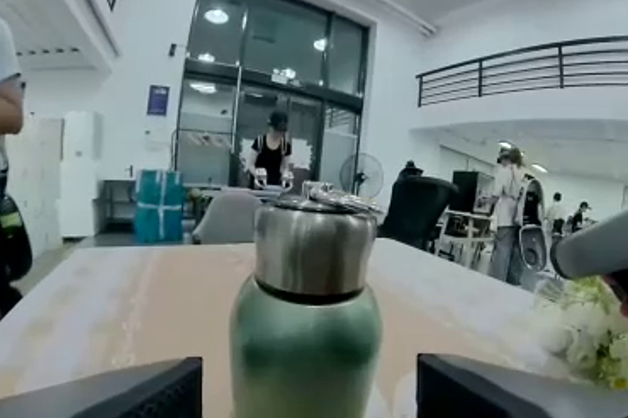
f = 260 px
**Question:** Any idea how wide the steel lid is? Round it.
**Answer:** Edge to edge, the steel lid spans 4cm.

